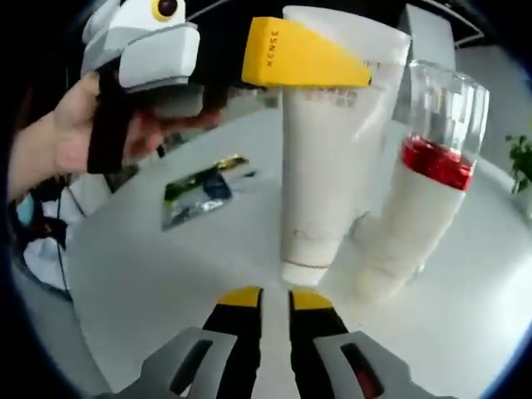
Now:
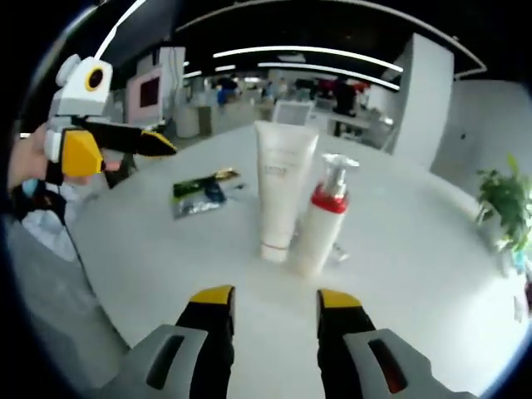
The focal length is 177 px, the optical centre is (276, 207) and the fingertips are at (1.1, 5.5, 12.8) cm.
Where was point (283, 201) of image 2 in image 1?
[342, 164]
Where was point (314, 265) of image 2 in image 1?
[390, 284]
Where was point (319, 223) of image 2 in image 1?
[414, 208]
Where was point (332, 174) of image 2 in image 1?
[437, 107]
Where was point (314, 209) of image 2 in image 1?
[408, 179]
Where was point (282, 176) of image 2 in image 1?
[346, 108]
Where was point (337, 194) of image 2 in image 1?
[451, 145]
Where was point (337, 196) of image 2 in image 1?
[453, 151]
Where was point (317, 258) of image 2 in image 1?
[398, 272]
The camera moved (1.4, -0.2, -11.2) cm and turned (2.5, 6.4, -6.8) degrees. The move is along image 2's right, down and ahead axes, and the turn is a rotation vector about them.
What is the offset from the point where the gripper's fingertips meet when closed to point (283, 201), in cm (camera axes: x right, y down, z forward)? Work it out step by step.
Match in image 1: (342, 164)
Lens distortion: small
Without the rotation = (342, 164) rotated by (-2.5, -6.4, 6.8) degrees = (324, 180)
Parallax in x = 324 - 283 = 41 px
Pixels from centre = 324 - 276 = 48 px
Depth = (focal length * move right - pixels from centre * move ahead) / parallax = (177 * 1.4 - 48 * (-11.2)) / 41 = (247.8 - (-537.6)) / 41 = 785.4 / 41 = 19.2 cm
Right of the camera = (x - centre x) * depth / focal length = (283 - 276) * 19.2 / 177 = 0.8 cm
Down from the camera = (y - centre y) * depth / focal length = (201 - 207) * 19.2 / 177 = -0.7 cm
From the fingertips = (right, down, depth) - fingertips = (0.8, -0.7, 19.2) - (1.1, 5.5, 12.8) = (-0.3, -6.2, 6.4) cm
Between the fingers? no
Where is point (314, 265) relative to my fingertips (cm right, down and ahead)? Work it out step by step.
Match in image 1: (390, 284)
Lens distortion: too large to triangulate
Estimated depth ≈ 21.7 cm
Right of the camera ≈ 4.9 cm
Down from the camera ≈ 7.5 cm
From the fingertips = (right, down, depth) - fingertips = (4.9, 7.5, 21.7) - (1.1, 5.5, 12.8) = (3.8, 2.0, 8.9) cm
Between the fingers? no
